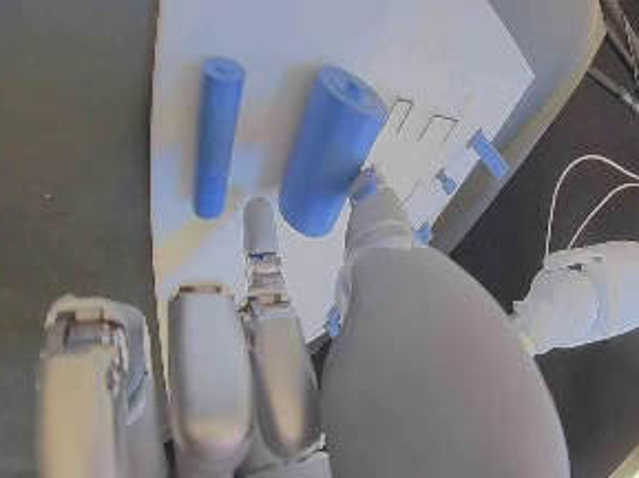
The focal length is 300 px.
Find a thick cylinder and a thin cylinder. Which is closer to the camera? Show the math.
Thick cylinder: at (332, 149), depth ≈ 11.5 cm
Thin cylinder: at (217, 136), depth ≈ 9.1 cm
Compare the depths: 9.1 < 11.5
Answer: thin cylinder
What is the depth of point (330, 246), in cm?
24.6
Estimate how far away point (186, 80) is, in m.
0.08
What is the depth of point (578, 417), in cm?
76.3
